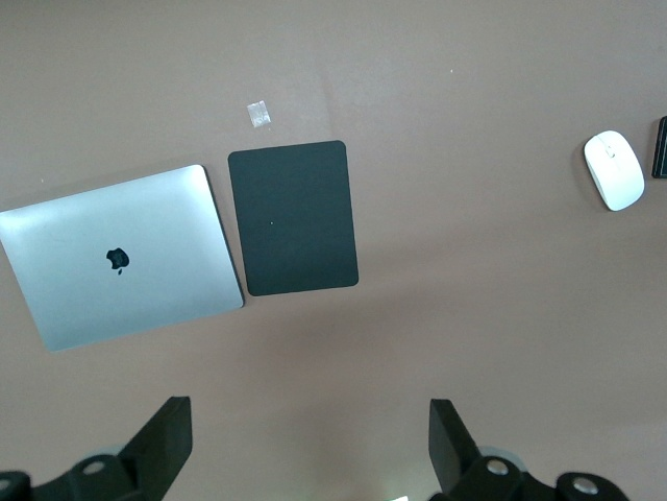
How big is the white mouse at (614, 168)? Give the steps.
Actual size: about 10.6 cm
Opposite edges: (598, 135), (631, 202)
Size in pixels = sqrt((631 - 598)^2 + (202 - 135)^2) = 75 px
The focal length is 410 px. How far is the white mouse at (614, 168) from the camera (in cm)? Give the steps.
Distance = focal length * actual size / size in pixels = 410 * 10.6 / 75 = 57.9 cm
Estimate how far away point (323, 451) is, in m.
0.644
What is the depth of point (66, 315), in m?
0.583
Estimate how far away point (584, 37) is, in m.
0.532
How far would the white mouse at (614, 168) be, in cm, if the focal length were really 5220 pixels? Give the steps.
Distance = focal length * actual size / size in pixels = 5220 * 10.6 / 75 = 737.8 cm
